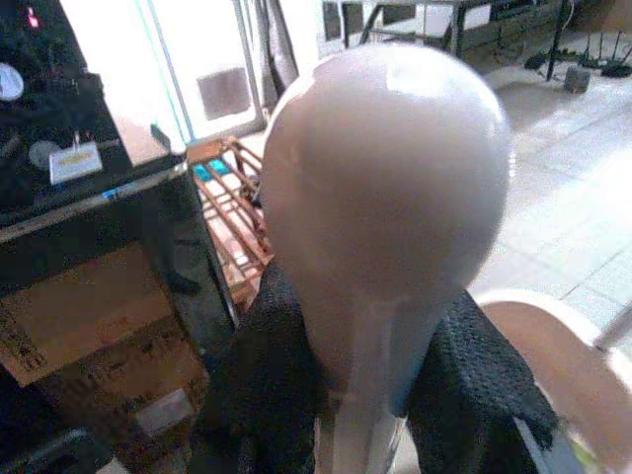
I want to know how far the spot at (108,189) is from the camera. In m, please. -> 0.399 m
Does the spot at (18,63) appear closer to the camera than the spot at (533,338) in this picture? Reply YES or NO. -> NO
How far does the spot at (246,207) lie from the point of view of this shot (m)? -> 0.765 m
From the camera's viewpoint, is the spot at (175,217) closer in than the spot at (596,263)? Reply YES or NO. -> YES
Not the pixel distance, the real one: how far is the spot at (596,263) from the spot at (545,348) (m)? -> 0.891 m
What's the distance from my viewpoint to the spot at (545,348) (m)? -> 0.468 m
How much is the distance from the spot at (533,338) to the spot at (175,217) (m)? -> 0.435 m
